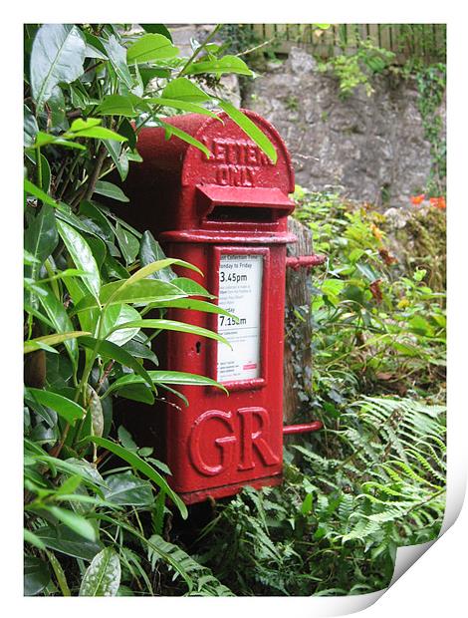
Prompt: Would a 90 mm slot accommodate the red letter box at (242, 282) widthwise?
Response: no

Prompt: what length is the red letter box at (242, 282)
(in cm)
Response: It measures roughly 50.0 cm.

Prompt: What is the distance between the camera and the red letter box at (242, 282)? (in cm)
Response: That's 158.3 cm.

